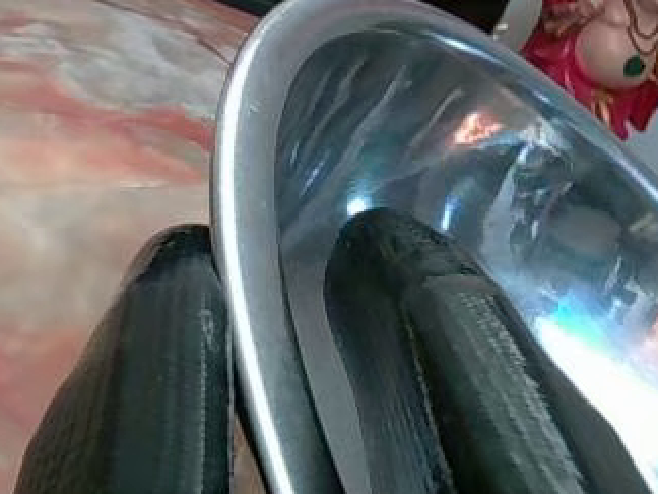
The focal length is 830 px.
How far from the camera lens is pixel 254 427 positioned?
7.6 centimetres

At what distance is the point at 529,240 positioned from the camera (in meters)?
0.195

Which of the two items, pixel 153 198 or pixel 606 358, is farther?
pixel 153 198

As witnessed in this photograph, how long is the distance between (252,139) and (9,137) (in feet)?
1.040

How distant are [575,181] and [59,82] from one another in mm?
351

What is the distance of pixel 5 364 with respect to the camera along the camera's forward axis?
0.835ft

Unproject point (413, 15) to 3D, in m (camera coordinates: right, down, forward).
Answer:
(0.016, -0.044, 0.158)

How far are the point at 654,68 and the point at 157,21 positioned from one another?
3.990 feet

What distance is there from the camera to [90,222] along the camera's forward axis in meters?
0.349

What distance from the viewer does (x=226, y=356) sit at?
0.072 metres

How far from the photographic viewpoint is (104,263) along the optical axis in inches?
12.92

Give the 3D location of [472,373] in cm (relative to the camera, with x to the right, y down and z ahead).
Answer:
(1.1, 1.0, 6.8)

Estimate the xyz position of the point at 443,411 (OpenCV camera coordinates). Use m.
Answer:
(0.009, 0.013, 0.066)

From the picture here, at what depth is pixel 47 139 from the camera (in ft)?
1.298

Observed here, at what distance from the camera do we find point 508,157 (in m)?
0.187

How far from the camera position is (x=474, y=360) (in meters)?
0.069

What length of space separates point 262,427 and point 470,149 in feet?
0.384

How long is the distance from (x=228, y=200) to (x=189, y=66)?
1.724 feet

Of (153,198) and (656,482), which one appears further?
(153,198)
